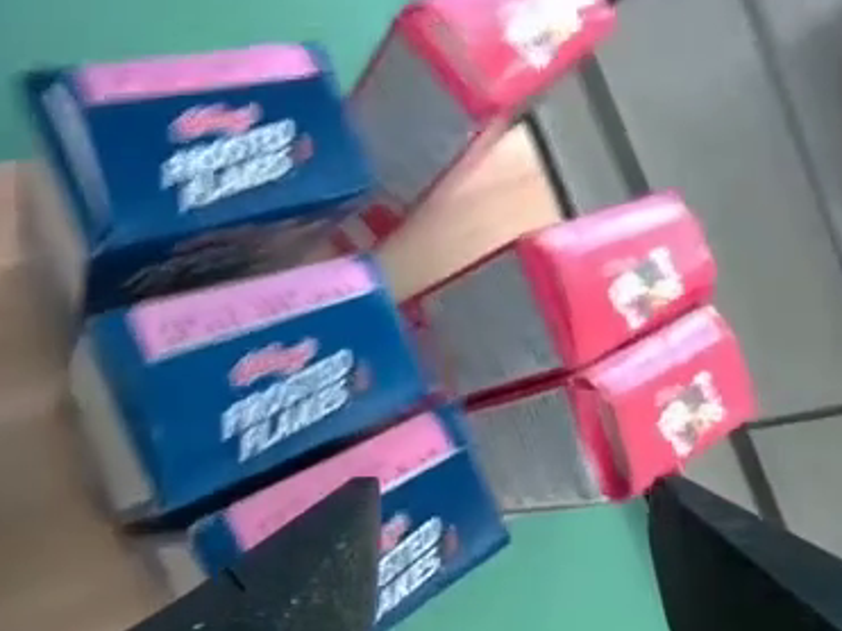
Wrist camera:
How far forward along the gripper's pointing direction does the red box at (582, 436) sit relative to the gripper's fingertips? [centimeters] Return JSON.

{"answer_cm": 9.8}

How far forward along the gripper's pointing direction does the blue box at (203, 171) sit relative to the gripper's fingertips? [centimeters] Return JSON.

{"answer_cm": 7.3}

Vertically, in the gripper's view, how far is the blue box at (203, 171) from the jaws' center line? [centimeters] Return JSON. Count down as positive.

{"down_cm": -4.4}

